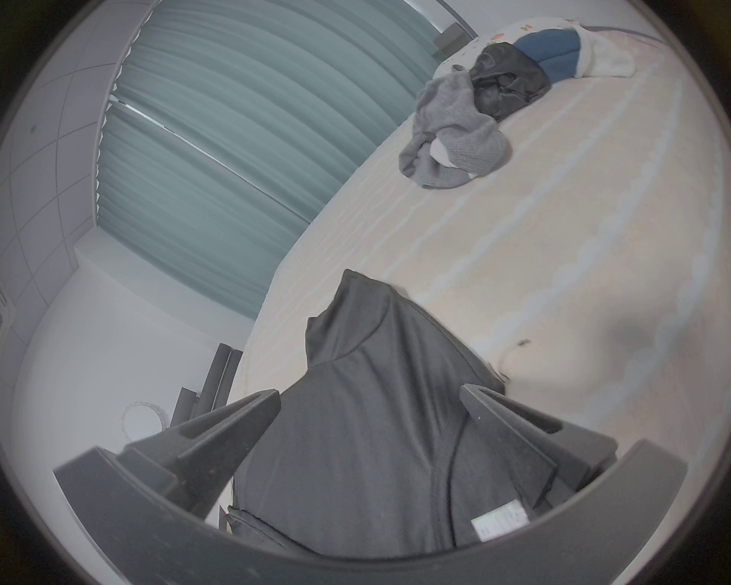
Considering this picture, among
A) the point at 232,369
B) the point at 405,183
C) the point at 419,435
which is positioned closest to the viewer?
the point at 419,435

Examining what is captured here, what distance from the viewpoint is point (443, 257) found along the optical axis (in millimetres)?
202

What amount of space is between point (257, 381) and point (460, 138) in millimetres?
704

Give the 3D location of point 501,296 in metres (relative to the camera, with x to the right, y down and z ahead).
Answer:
(0.107, 0.003, 0.135)

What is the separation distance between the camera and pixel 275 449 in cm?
25.8

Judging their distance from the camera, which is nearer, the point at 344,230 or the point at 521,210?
the point at 521,210

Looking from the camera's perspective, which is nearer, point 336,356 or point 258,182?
point 336,356

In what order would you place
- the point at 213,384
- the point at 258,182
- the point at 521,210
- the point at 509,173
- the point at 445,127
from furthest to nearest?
the point at 213,384 → the point at 258,182 → the point at 445,127 → the point at 509,173 → the point at 521,210

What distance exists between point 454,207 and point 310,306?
1.158ft

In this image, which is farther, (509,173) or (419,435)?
(509,173)

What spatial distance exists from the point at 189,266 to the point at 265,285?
3.093 ft

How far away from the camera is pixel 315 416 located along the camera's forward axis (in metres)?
0.230

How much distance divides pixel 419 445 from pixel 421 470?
0.062 feet

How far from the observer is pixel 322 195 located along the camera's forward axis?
1.371m

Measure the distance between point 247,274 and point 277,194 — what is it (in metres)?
0.975

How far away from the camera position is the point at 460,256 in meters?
0.186

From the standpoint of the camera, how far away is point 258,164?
116.4 centimetres

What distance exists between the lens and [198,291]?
6.446 feet

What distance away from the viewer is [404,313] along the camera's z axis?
0.190m

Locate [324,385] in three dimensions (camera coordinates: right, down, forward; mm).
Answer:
(-55, 124, 248)

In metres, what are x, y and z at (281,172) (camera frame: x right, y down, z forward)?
(-0.607, -0.878, 1.225)

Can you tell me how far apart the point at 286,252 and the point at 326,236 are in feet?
3.953

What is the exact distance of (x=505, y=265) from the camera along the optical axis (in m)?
0.143
